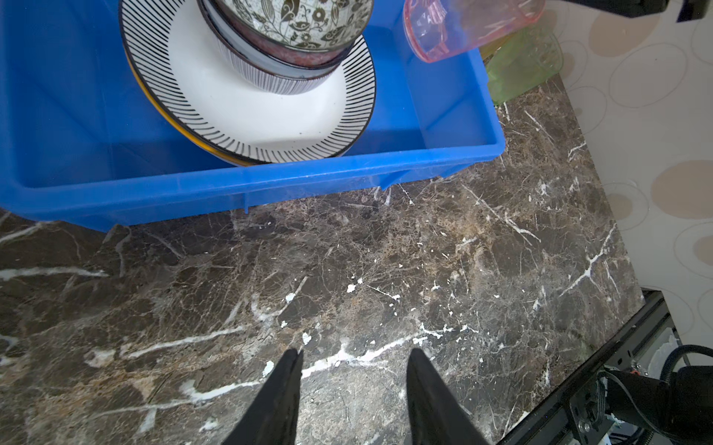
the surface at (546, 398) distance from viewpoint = 34.9 cm
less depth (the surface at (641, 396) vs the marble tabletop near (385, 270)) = The marble tabletop near (385, 270)
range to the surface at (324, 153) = 22.0 cm
